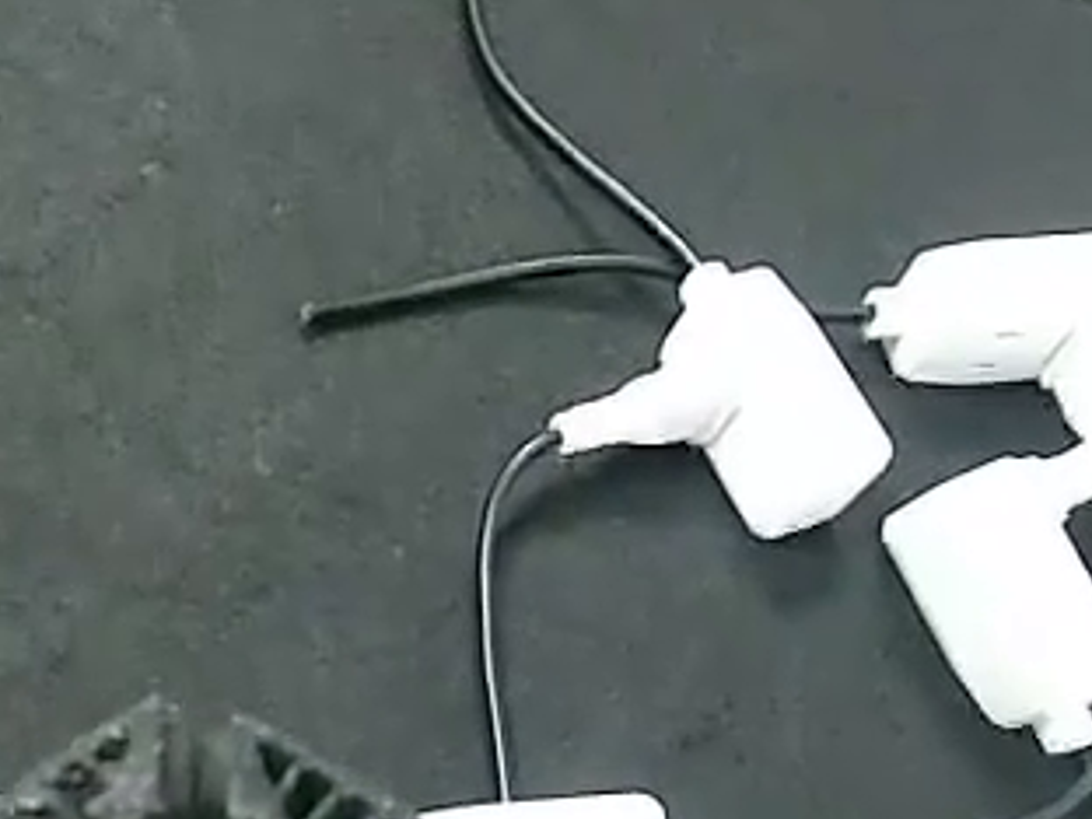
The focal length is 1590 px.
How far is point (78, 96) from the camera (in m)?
0.349
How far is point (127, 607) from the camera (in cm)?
29.9
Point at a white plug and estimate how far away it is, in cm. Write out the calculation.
Pixel: (750, 386)
Opposite edges: (660, 355), (835, 517)
Span in the image = √((835 - 660)² + (517 - 355)²) = 238 px
Actual span ≈ 4.8 cm
Depth = focal length × actual span / span in the image = 1590 × 4.8 / 238 = 32.1 cm
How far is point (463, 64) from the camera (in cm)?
37.5
